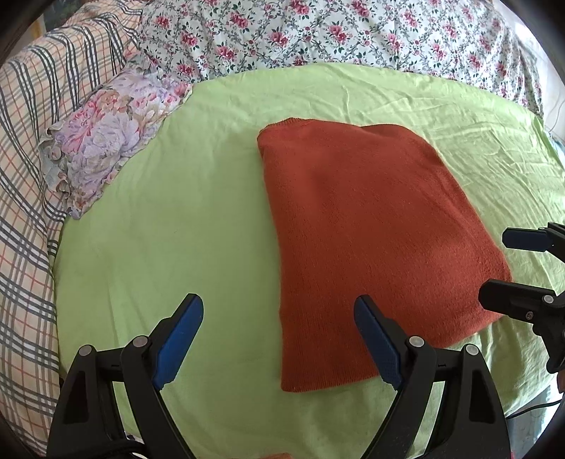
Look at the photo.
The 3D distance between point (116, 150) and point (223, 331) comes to 48 centimetres.
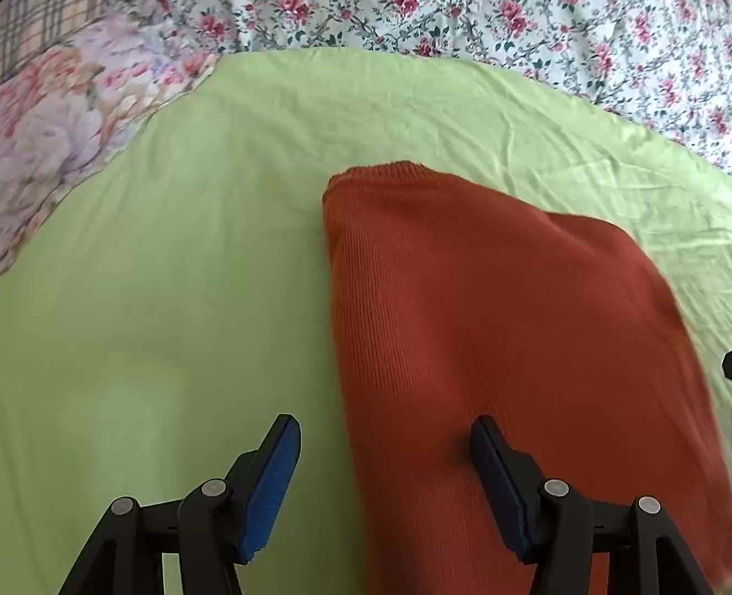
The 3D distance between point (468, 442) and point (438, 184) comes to 16 centimetres.
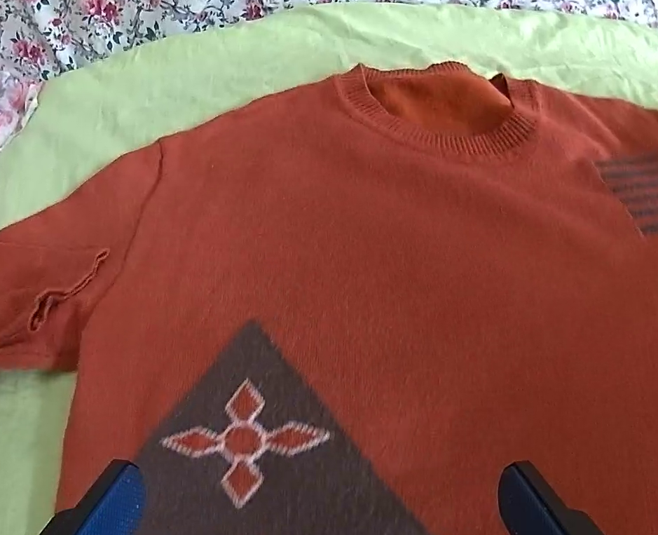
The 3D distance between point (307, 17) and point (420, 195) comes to 31 centimetres.
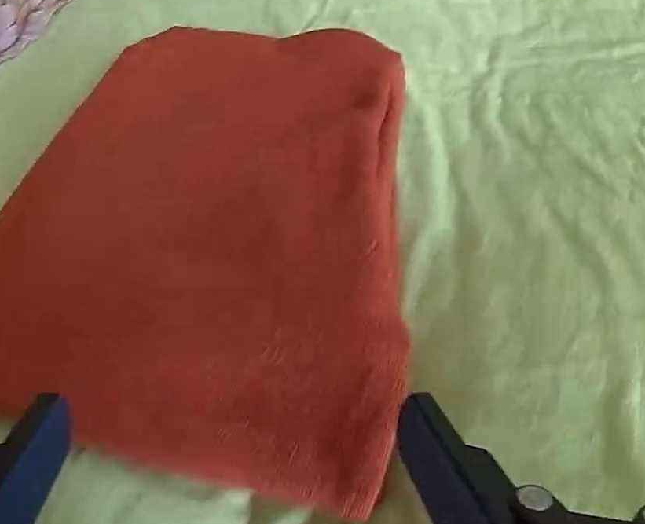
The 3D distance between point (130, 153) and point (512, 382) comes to 22 centimetres.
